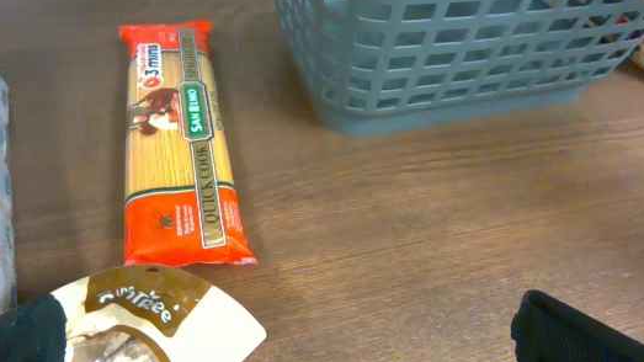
If this photo were placed immediately to the left of another photo, would the orange spaghetti pack be closer to the join than to this photo's outer edge? Format: JSON
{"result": "no"}

In a per-half count of items, which half's total, right or left, does the basket at x=440, y=37 add to? Format: JSON
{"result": "right"}

